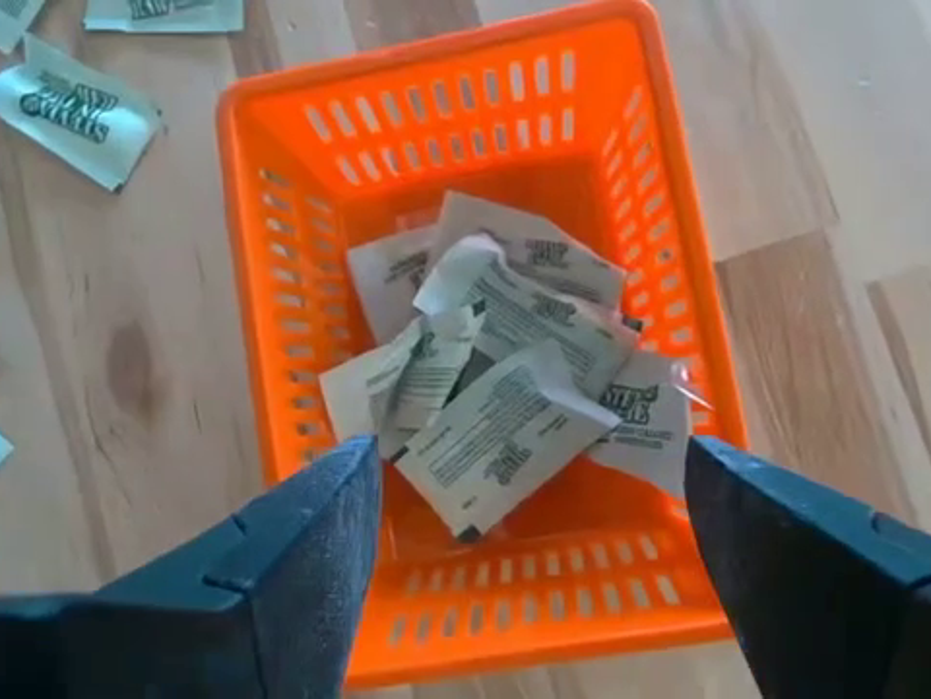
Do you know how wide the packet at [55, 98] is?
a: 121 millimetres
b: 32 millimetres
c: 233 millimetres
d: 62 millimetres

b

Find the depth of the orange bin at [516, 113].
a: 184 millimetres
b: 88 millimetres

a

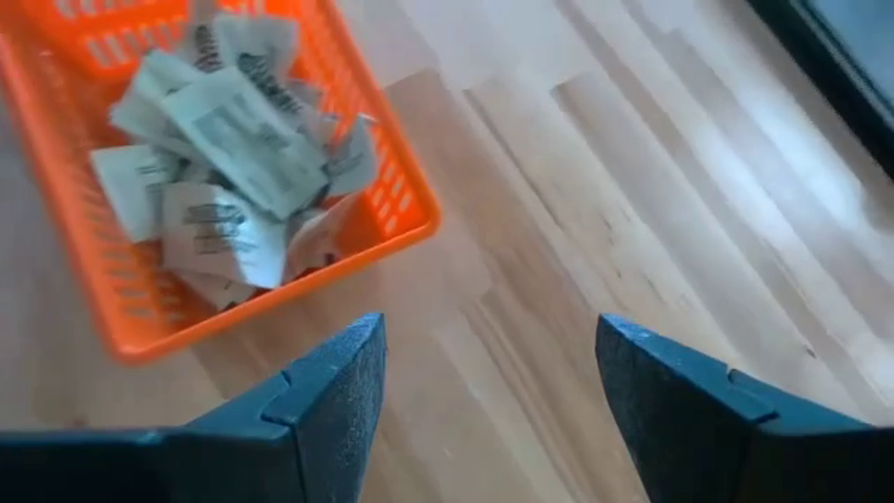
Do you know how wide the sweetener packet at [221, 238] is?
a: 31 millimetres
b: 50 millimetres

a

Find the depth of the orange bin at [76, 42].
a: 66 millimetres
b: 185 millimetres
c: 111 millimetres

b

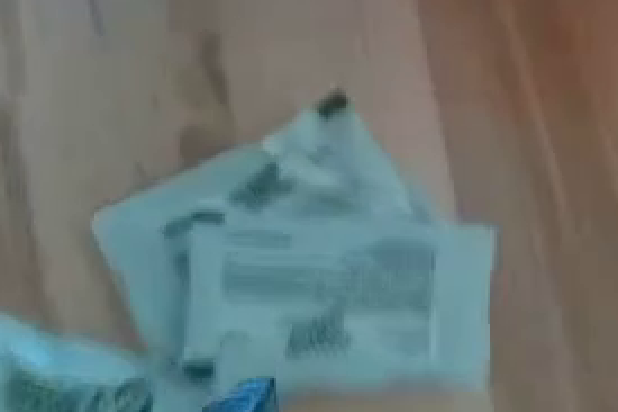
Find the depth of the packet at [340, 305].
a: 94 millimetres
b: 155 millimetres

b

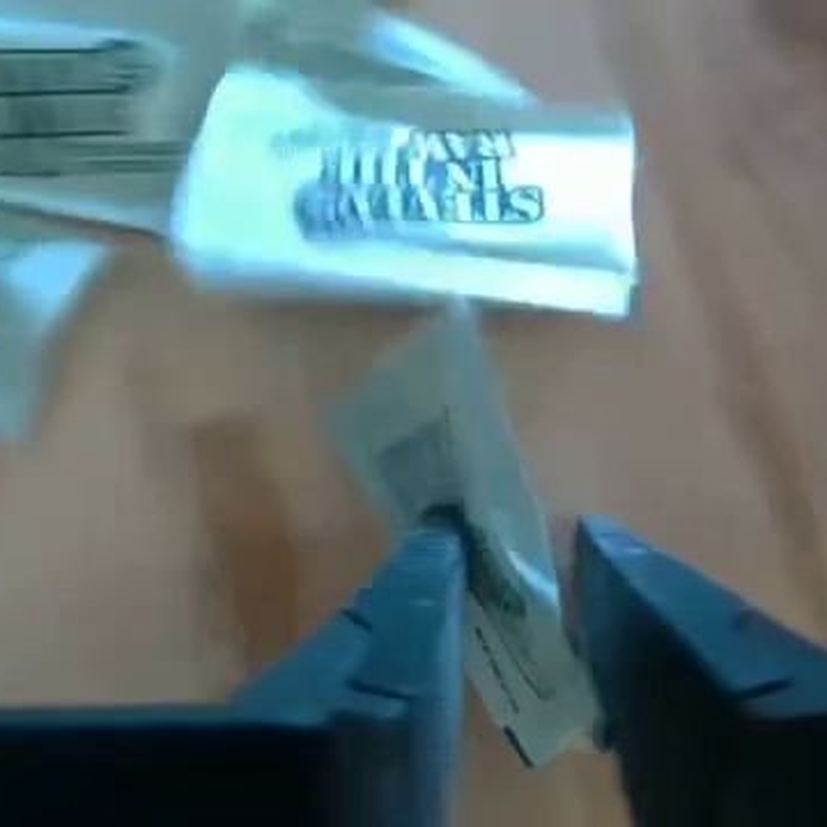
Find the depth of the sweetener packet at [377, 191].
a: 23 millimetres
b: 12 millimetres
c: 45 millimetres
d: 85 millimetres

d

